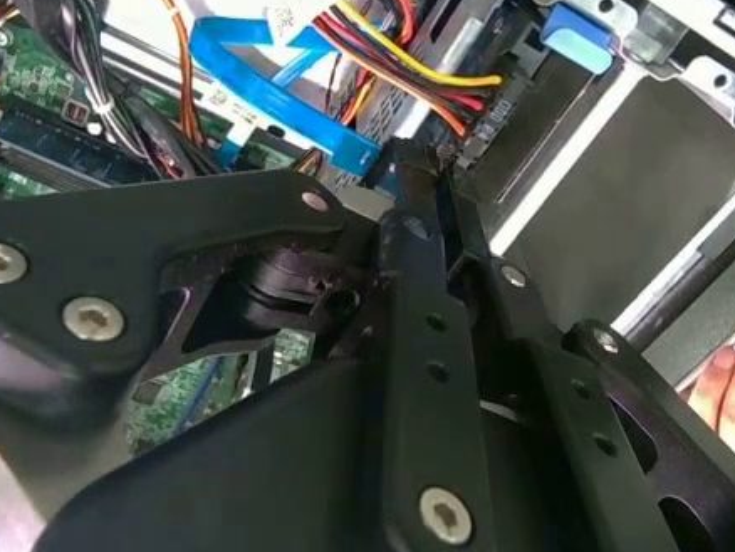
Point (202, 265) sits 9 cm from the camera.
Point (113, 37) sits 29 cm from the camera.
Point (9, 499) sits 6 cm from the camera.
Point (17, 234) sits 7 cm from the camera.
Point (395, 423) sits 7 cm from the camera.
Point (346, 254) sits 11 cm from the camera.
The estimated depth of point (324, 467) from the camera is 7 cm.
